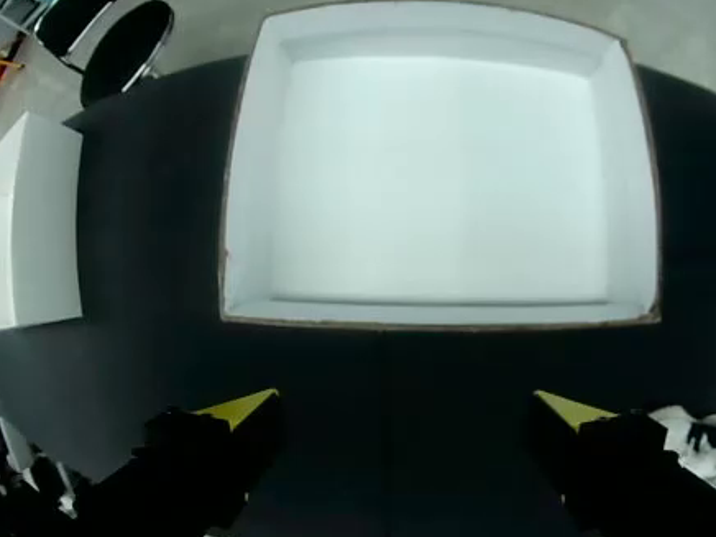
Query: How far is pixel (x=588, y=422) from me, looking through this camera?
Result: Depth: 6.6 centimetres.
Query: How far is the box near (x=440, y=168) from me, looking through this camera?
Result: Depth: 33.8 centimetres.
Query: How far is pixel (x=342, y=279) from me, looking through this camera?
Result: Depth: 35.2 centimetres.
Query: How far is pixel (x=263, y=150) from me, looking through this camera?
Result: Depth: 32.4 centimetres.
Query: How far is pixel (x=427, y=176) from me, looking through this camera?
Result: Depth: 34.0 centimetres.
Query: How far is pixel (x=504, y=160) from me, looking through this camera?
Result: Depth: 32.8 centimetres.
